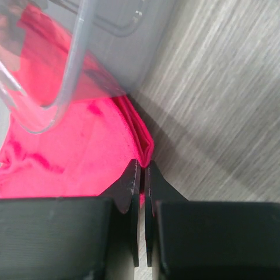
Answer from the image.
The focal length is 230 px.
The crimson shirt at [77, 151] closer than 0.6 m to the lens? yes
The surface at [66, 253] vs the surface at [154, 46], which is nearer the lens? surface at [66, 253]
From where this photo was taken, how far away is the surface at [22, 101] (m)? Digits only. 0.154
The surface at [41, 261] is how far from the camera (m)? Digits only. 0.030
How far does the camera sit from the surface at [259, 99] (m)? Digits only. 0.132
